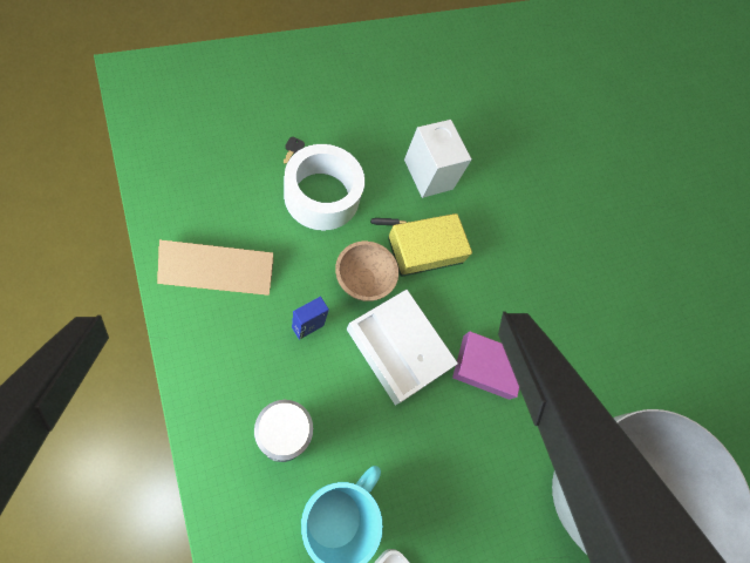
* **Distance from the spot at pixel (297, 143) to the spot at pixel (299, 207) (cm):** 13
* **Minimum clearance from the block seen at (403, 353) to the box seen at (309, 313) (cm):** 3
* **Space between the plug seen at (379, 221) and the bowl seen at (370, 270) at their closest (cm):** 5
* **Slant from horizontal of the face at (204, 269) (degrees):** 34
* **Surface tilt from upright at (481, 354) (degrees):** 90
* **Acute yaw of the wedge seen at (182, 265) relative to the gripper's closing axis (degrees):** 4
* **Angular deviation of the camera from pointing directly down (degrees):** 24
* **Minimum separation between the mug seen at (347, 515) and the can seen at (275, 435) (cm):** 4
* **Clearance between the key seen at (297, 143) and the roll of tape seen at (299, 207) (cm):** 2
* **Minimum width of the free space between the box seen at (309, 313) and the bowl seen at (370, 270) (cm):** 4
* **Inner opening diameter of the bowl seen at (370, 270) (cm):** 7
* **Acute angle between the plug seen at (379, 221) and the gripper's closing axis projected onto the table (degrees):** 0
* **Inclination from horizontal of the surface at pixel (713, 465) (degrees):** 85
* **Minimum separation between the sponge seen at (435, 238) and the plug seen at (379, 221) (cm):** 1
